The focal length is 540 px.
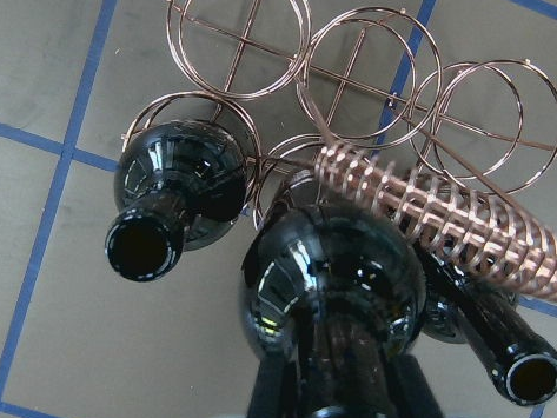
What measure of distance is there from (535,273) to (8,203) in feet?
1.41

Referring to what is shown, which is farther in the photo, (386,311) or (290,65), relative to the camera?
(290,65)

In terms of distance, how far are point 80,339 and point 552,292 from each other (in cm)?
43.3

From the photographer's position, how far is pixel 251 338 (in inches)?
7.99

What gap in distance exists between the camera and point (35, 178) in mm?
452

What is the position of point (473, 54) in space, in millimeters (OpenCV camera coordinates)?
(160, -126, 435)

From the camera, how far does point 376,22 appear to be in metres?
0.42

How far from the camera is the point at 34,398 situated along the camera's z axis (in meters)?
0.50

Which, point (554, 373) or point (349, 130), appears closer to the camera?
point (554, 373)

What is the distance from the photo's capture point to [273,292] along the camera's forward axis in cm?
19.1

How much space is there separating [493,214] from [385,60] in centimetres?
32.6

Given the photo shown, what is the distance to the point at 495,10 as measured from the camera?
1.400 ft

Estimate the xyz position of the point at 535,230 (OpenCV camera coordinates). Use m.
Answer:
(0.064, 0.005, 0.133)

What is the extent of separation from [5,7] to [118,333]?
28.1 centimetres

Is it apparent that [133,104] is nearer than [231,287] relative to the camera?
Yes

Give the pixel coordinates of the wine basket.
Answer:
[452,214]

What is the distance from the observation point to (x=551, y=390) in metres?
0.22

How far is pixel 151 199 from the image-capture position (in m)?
0.22
